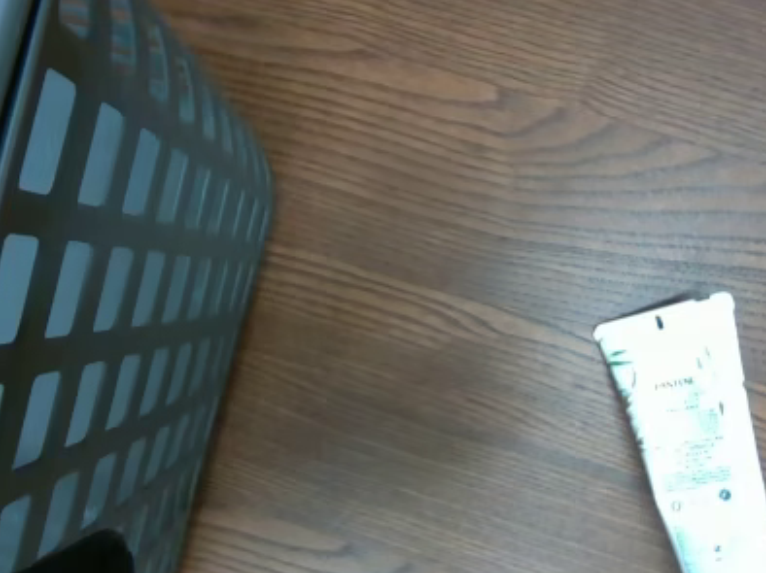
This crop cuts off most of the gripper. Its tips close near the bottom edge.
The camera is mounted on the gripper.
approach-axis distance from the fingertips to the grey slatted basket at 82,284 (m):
0.089
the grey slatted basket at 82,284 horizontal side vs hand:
left
